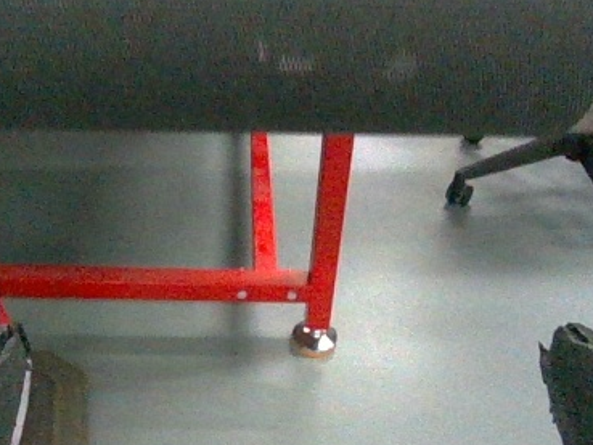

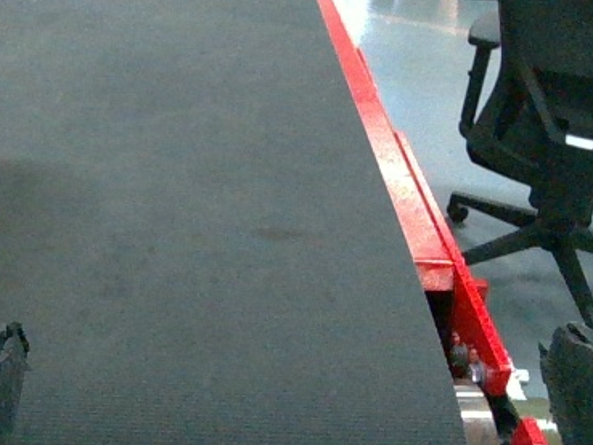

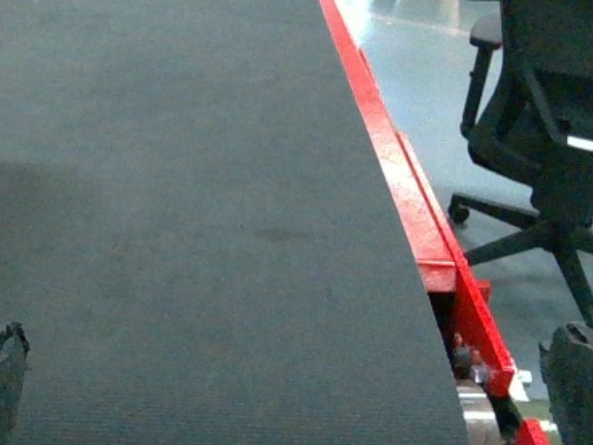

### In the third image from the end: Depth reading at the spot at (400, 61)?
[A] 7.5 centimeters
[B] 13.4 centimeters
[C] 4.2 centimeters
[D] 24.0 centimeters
D

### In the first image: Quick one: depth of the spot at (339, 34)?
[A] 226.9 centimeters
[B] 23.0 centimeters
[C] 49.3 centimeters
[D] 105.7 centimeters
B

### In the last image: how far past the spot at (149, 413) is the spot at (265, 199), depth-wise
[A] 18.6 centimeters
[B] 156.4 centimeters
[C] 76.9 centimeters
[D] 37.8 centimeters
A

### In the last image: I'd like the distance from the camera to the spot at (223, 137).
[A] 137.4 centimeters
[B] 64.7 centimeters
B

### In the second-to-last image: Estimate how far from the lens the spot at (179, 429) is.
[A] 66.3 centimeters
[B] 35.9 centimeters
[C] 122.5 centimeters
B

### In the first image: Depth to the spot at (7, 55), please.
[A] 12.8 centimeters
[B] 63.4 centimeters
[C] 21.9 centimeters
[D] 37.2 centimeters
C

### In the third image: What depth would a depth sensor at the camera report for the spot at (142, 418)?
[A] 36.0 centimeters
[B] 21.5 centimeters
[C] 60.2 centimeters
A

